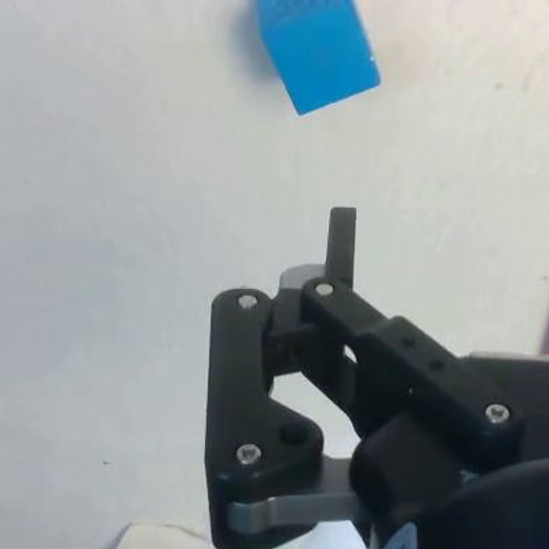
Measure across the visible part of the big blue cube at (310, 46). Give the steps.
Actual size ≈ 5.0 cm
Edge pixels: (271, 61), (364, 26)
Size in pixels = √((364 − 271)² + (61 − 26)²) = 99 px
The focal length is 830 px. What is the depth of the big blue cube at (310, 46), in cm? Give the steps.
Depth = focal length × actual size ÷ size in pixels = 830 × 5.0 ÷ 99 = 41.9 cm
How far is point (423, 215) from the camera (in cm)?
56.6
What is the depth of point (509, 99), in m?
0.515
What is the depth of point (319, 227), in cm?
56.4
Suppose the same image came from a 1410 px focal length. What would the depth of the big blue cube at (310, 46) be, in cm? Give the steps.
Depth = focal length × actual size ÷ size in pixels = 1410 × 5.0 ÷ 99 = 71.2 cm
